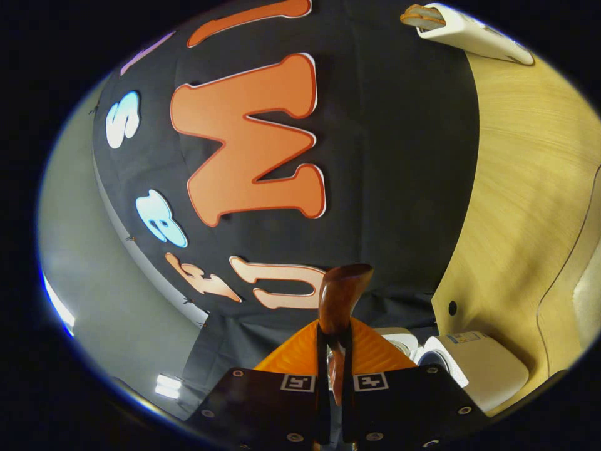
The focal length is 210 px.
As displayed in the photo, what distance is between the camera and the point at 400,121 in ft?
0.927

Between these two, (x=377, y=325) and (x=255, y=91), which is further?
(x=377, y=325)

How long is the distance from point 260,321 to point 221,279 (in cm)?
25.1

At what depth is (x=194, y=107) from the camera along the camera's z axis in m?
0.299

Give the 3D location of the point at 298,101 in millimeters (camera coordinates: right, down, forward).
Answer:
(-13, -236, 281)

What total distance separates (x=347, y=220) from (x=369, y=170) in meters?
0.128

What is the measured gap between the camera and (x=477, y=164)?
30.0 cm

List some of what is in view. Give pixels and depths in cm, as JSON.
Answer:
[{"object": "bowl", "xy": [344, 291], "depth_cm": 9.3}]

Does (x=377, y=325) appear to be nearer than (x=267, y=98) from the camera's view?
No

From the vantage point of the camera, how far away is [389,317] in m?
0.518

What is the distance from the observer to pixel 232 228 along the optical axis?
1.519 feet

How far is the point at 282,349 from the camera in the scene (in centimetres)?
9.0

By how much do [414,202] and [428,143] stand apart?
0.471 ft

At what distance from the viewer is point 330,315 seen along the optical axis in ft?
0.329

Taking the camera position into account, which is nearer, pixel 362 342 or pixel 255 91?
pixel 362 342

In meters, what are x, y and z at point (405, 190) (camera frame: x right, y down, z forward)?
(0.207, -0.082, 0.355)

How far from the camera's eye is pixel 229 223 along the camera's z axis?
0.457m

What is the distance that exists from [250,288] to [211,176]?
38.9 cm
